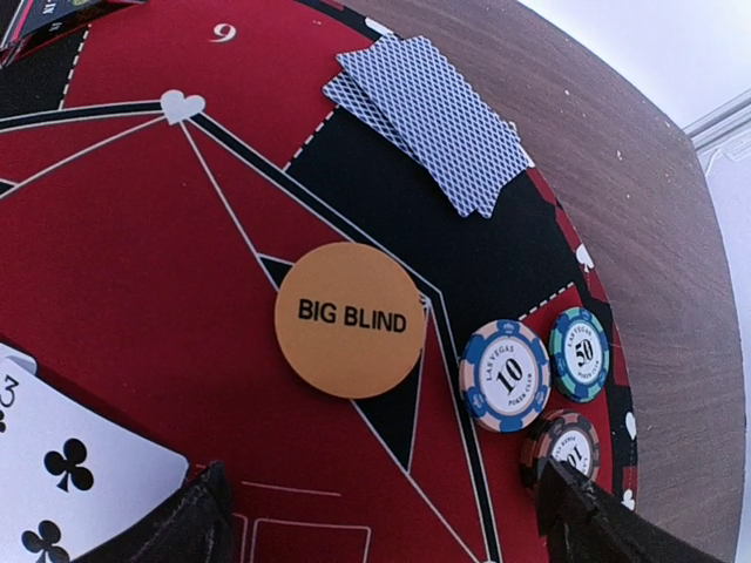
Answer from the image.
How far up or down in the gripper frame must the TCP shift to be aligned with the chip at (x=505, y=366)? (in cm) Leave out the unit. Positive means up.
+0.6
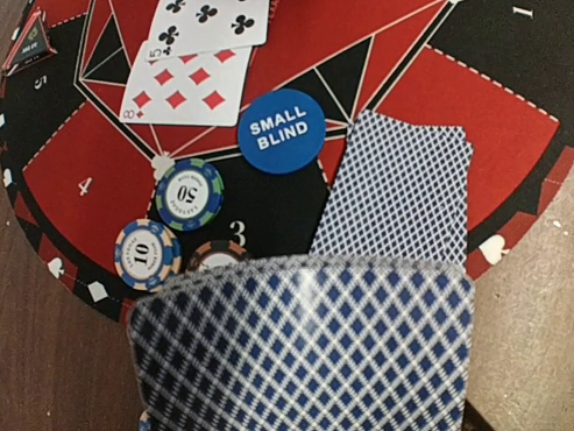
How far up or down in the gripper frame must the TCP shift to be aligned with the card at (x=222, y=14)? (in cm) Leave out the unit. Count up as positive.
+9.4
